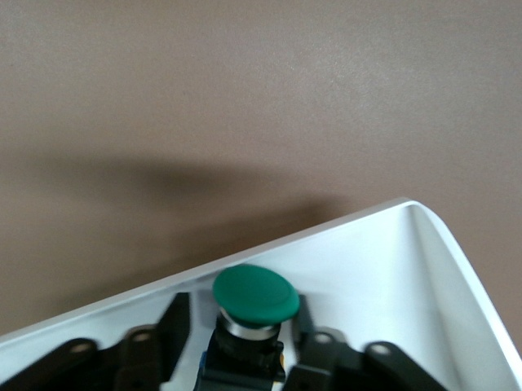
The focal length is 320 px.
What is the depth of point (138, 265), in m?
0.25
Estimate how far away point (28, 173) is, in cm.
23.2
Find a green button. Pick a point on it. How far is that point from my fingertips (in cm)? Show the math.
Where the fingertips would meet: at (242, 311), depth ≈ 16.4 cm
Green button: at (254, 295), depth ≈ 14.1 cm
Forward = object depth - fingertip depth = 14.1 - 16.4 = -2.3 cm
Right of the fingertips ≈ 0.7 cm
Down from the fingertips ≈ -1.6 cm
Straight-line distance = sqrt(forward^2 + right^2 + down^2) = sqrt((-2.3)^2 + 0.7^2 + (-1.6)^2) = 2.9 cm
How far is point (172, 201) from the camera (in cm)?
23.6
